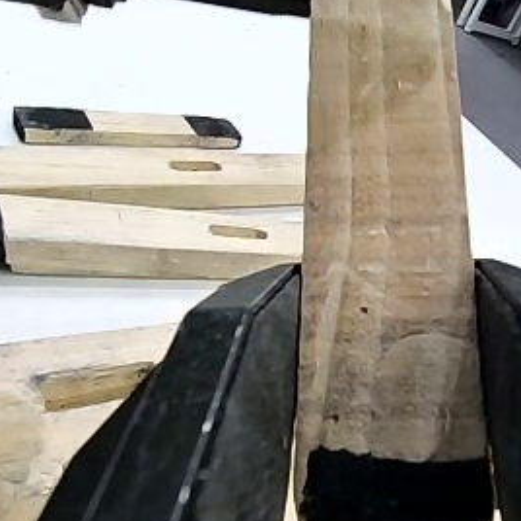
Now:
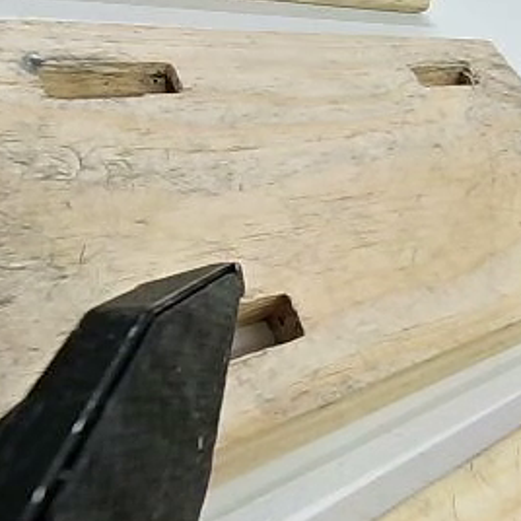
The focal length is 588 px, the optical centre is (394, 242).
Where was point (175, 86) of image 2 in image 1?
hidden
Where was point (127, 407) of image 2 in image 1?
on the gripper
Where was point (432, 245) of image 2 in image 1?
out of view
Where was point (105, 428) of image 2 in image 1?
on the gripper
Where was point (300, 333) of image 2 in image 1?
out of view
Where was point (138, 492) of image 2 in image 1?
on the gripper
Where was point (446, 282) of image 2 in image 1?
out of view
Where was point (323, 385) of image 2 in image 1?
out of view
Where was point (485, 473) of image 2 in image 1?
out of view
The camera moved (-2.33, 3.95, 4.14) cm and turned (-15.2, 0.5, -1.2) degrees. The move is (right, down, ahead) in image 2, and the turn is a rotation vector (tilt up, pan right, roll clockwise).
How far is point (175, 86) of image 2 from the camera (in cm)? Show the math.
Match in image 1: hidden, so can't triangulate
Depth ~ 18.5 cm
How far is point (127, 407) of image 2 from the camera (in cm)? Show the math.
Match in image 1: it moves with the camera, so can't triangulate
Depth ~ 6.4 cm
